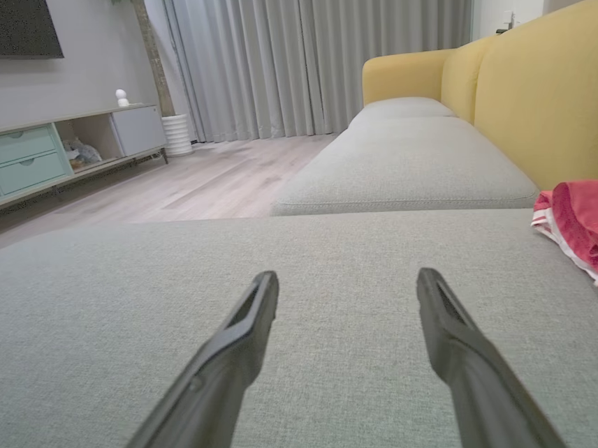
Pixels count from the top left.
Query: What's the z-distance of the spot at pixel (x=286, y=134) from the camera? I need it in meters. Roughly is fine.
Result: 3.92
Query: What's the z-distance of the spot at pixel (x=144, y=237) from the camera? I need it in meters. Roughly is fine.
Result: 0.49
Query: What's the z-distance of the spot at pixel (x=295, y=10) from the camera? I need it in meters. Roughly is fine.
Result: 3.44
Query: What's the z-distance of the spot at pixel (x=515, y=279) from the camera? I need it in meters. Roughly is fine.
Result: 0.27
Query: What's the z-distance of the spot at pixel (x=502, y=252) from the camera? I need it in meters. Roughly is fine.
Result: 0.31
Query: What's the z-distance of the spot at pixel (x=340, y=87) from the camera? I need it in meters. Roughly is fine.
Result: 3.58
